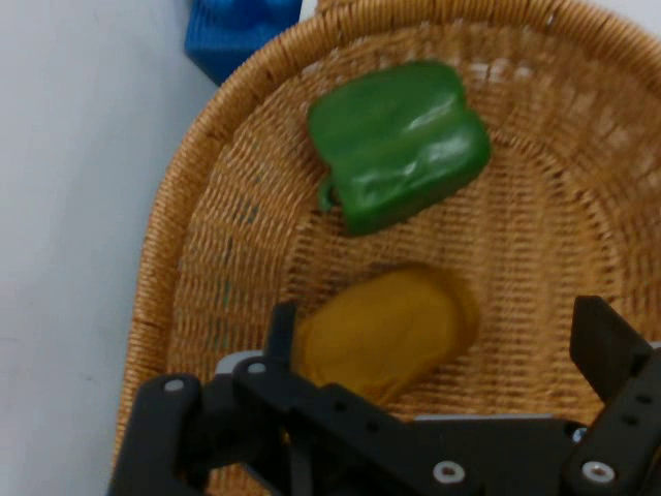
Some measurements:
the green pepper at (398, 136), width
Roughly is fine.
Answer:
Roughly 68 millimeters.
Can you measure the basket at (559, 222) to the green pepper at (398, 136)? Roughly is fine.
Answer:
Roughly 96 millimeters.
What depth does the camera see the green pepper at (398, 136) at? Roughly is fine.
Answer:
Roughly 278 millimeters.
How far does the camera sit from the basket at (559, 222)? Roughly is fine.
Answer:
Roughly 310 millimeters.
